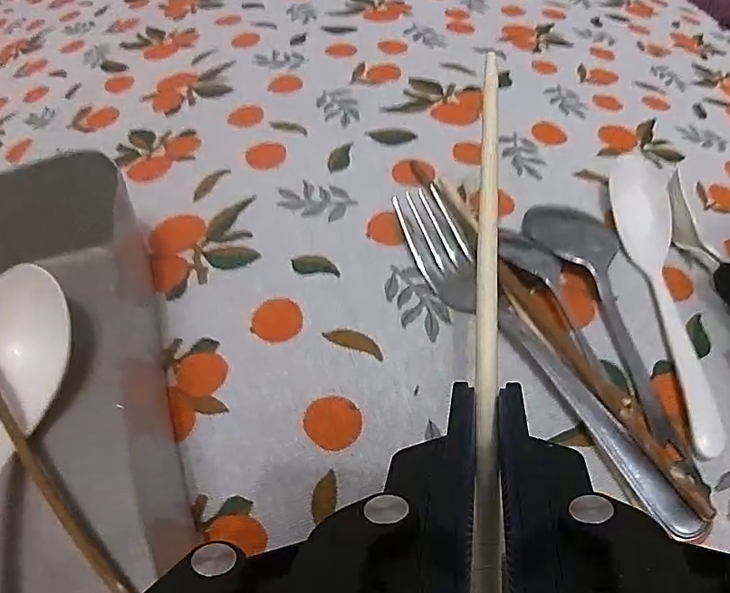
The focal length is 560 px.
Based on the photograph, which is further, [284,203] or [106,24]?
[106,24]

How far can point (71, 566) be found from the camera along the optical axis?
15.6 centimetres

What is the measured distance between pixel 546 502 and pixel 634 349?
0.146 m

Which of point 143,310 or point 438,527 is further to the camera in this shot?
point 143,310

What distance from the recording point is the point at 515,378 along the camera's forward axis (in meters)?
0.203

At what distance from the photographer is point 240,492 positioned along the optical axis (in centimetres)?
17.8

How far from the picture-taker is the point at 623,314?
0.219 m

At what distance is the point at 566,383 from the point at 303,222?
13.4 centimetres

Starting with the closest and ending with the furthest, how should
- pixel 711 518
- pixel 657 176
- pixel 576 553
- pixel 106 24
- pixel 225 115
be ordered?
pixel 576 553 < pixel 711 518 < pixel 657 176 < pixel 225 115 < pixel 106 24

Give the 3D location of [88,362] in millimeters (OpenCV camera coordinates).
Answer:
(-112, 27, 203)

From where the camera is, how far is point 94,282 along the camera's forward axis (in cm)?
22.7

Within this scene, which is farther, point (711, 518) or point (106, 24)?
point (106, 24)

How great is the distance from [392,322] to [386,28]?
25.3cm

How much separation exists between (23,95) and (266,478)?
13.10 inches

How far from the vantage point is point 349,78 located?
327 millimetres

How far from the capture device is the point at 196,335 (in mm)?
215

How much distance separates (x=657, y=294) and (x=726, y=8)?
0.884 metres

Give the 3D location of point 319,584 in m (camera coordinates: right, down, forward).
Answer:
(-0.008, 0.039, 0.069)

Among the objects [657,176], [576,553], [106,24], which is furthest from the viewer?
[106,24]

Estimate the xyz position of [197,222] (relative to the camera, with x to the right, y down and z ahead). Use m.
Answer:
(-0.079, -0.033, 0.252)

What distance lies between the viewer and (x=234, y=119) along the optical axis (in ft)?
0.987

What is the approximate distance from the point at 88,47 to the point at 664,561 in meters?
0.461

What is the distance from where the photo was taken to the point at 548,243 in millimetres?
231
